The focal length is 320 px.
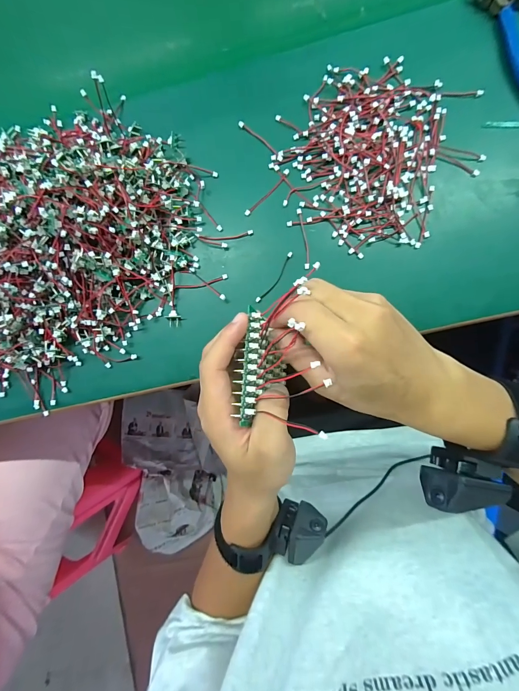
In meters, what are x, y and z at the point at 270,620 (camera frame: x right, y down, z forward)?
(0.009, 0.228, 0.262)

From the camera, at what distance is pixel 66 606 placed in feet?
3.717

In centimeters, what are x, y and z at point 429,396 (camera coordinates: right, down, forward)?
(10.6, 3.2, 19.8)

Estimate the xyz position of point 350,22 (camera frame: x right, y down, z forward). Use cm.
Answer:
(9.0, -32.1, 31.2)

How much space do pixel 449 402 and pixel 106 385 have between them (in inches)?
11.94

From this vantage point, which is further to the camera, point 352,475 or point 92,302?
point 352,475

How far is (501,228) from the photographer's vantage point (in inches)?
11.27

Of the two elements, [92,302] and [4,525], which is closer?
[92,302]

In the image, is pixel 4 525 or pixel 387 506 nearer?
pixel 387 506

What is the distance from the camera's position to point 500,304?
286mm

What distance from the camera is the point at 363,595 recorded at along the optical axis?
0.252m

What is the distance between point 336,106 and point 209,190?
0.143m

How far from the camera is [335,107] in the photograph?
0.298 m

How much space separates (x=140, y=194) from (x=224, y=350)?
188 mm

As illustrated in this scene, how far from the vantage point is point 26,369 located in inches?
12.33

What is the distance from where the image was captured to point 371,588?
255 millimetres

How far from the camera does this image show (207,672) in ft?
0.812

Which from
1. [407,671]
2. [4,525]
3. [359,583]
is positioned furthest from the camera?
[4,525]

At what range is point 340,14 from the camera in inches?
12.33

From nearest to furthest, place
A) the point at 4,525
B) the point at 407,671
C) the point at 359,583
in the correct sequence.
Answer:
1. the point at 407,671
2. the point at 359,583
3. the point at 4,525

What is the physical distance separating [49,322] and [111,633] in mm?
1476

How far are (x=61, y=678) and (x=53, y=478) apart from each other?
1.191 metres

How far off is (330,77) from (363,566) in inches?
17.57
